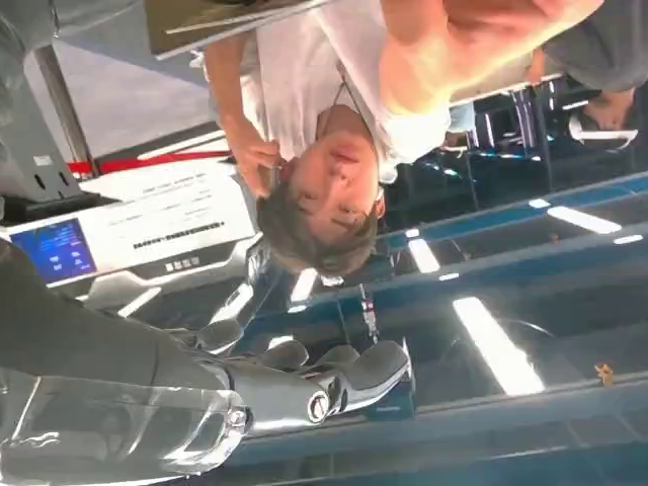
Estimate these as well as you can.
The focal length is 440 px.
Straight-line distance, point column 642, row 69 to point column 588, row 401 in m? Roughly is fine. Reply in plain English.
Taking depth into account, point column 642, row 69 and point column 588, row 401 are 1.7 m apart.
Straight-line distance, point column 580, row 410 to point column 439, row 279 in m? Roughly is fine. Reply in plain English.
Taking depth into account, point column 580, row 410 and point column 439, row 279 are 2.4 m apart.
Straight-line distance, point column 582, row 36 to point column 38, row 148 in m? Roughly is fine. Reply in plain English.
Taking depth into account, point column 582, row 36 and point column 38, row 148 are 2.0 m apart.
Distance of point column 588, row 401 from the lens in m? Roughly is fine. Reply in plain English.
Point column 588, row 401 sits 2.5 m from the camera.
